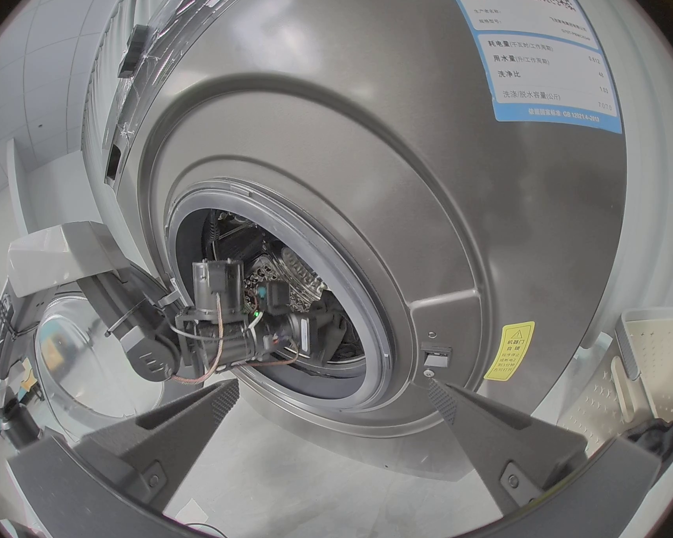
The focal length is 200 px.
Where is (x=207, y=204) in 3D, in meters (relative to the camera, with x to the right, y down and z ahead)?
(-0.108, -0.055, 0.149)

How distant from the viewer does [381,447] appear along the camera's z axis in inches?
10.48

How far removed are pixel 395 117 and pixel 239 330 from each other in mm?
228

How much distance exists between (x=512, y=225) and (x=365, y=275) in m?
0.084

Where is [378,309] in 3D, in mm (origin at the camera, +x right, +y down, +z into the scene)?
(29, 27, 134)

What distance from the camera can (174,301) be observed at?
298 millimetres

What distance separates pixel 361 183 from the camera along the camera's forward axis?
0.318 feet

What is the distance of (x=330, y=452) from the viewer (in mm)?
428

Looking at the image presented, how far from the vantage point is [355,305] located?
0.137m

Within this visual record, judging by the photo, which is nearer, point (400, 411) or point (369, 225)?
point (369, 225)

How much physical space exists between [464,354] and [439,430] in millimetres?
138

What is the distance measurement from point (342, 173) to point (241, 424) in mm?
791

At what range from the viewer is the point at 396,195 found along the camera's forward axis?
92mm

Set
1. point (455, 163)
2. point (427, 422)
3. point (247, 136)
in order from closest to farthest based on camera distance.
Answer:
point (455, 163) < point (247, 136) < point (427, 422)

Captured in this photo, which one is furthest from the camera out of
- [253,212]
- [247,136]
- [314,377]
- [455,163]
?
[314,377]

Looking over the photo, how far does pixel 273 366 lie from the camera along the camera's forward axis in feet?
1.101

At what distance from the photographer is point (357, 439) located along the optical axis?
0.921 ft

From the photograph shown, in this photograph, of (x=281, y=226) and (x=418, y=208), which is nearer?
(x=418, y=208)

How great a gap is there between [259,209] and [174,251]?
0.184m

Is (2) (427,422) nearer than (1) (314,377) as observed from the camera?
Yes

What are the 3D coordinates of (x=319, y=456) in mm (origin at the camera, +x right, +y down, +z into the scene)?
(-41, 504, 419)

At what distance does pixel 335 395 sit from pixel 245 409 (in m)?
0.567

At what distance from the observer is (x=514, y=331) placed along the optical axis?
0.091 m
